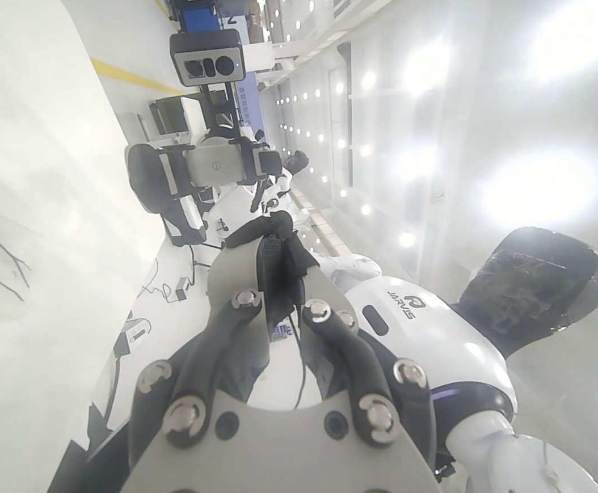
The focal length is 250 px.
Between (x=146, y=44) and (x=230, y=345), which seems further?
(x=146, y=44)

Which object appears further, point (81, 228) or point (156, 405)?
point (81, 228)

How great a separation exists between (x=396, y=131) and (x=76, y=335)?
5792mm

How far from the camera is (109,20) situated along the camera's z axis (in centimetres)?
216.6

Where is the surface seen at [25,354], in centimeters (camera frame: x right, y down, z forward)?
(-34.3, 13.5, 30.3)

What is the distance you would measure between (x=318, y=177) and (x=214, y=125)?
7226 mm

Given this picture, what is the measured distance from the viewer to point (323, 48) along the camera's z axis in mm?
6067

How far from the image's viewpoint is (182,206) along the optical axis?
90.45 inches

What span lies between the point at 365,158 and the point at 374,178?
0.560 metres

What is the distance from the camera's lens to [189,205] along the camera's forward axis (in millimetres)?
2341

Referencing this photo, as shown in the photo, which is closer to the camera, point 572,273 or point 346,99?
point 572,273

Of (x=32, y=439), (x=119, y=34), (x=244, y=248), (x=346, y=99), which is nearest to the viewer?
(x=244, y=248)

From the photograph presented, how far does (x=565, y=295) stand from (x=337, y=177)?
676.7 centimetres

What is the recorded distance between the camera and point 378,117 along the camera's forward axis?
215.24 inches

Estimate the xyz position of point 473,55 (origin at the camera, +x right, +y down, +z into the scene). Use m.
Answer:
(2.466, -2.719, 3.699)

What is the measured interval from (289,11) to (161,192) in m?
7.519

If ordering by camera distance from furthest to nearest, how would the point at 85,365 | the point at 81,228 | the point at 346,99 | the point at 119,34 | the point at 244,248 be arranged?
the point at 346,99 → the point at 119,34 → the point at 81,228 → the point at 85,365 → the point at 244,248

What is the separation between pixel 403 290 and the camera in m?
0.491

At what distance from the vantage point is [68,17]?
52.6 centimetres

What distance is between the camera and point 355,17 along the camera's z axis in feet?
16.832

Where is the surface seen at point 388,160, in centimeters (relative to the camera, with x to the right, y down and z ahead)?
(188.2, -182.5, 546.4)

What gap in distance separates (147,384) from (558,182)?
453.1 cm

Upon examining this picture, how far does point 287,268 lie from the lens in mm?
129
